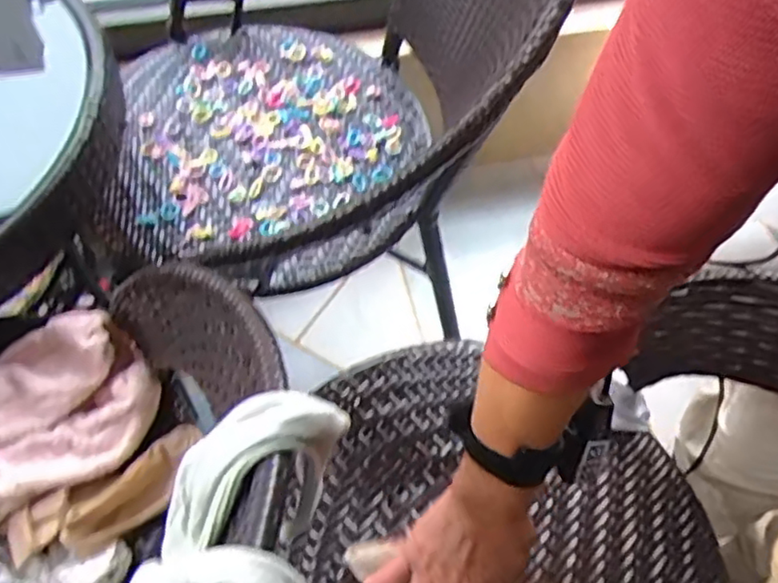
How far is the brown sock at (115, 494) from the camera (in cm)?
55.5
